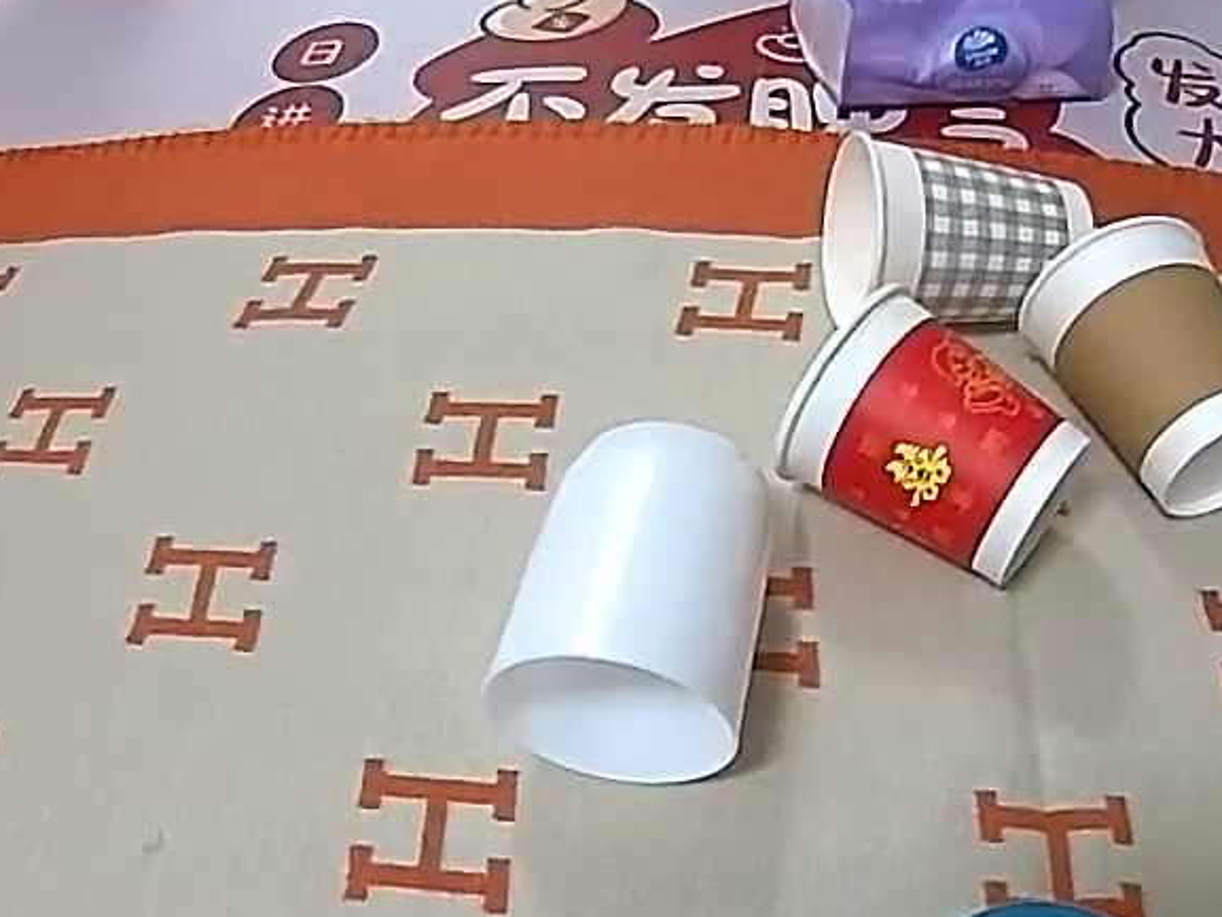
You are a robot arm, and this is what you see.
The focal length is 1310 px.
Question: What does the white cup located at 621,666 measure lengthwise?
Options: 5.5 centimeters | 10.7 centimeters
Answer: 10.7 centimeters

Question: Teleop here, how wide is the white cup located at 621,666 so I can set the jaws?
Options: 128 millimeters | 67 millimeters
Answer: 67 millimeters

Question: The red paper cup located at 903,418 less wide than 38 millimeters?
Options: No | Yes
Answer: No

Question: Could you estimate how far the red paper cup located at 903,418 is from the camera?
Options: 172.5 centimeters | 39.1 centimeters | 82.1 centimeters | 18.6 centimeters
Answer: 39.1 centimeters

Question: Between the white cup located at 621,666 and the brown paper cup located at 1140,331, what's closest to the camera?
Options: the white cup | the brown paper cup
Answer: the white cup

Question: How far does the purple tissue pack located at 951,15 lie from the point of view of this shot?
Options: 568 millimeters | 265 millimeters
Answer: 568 millimeters

